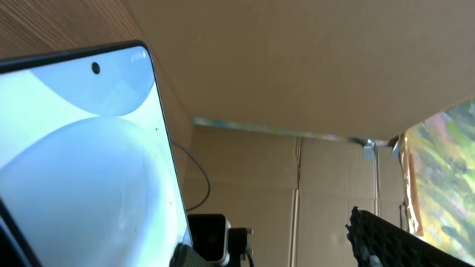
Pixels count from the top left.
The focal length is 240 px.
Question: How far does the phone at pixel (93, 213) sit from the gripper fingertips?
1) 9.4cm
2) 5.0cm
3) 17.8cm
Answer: 2

